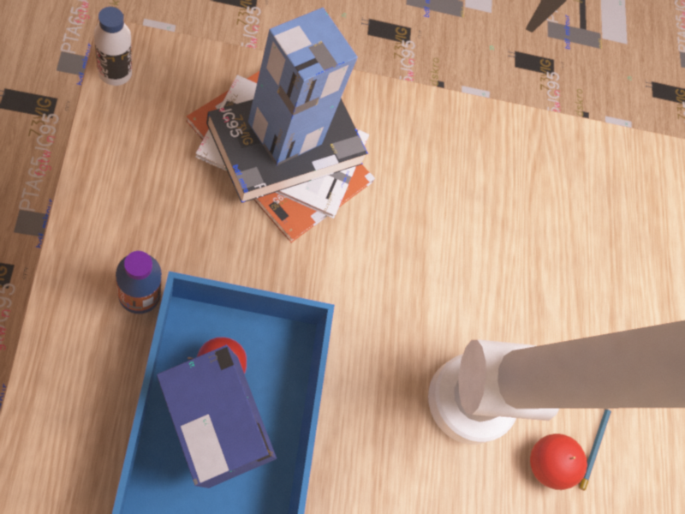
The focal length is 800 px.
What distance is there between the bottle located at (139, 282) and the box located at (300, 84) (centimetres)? 28.4 cm
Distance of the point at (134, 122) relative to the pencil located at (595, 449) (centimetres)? 74.6 cm
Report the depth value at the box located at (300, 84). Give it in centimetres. 86.3 cm
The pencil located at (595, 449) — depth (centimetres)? 104.7 cm
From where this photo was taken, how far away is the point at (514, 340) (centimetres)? 108.5 cm
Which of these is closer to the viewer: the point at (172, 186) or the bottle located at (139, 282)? the bottle located at (139, 282)
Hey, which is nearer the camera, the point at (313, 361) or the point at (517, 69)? the point at (313, 361)
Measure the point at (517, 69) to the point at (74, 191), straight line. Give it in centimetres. 137.2 cm
